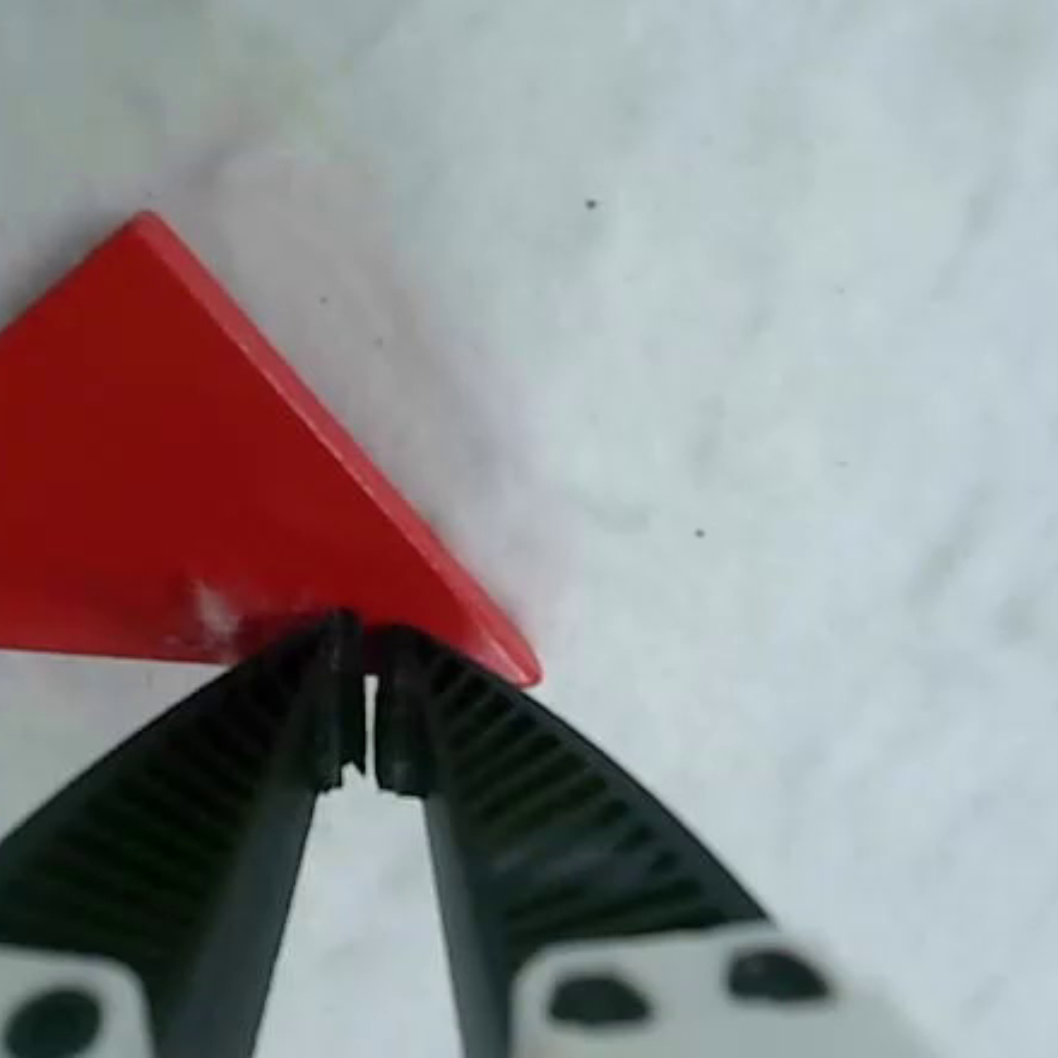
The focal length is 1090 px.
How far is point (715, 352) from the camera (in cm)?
12.1
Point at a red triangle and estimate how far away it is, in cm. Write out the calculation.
Position in the image: (104, 484)
Opposite edges: (111, 654), (143, 215)
Size in pixels = √((143 - 111)² + (654 - 215)²) = 440 px
Real size ≈ 4.8 cm
Depth = focal length · real size / size in pixels = 1090 · 4.8 / 440 = 11.9 cm
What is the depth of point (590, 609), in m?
0.131
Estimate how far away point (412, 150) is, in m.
0.113
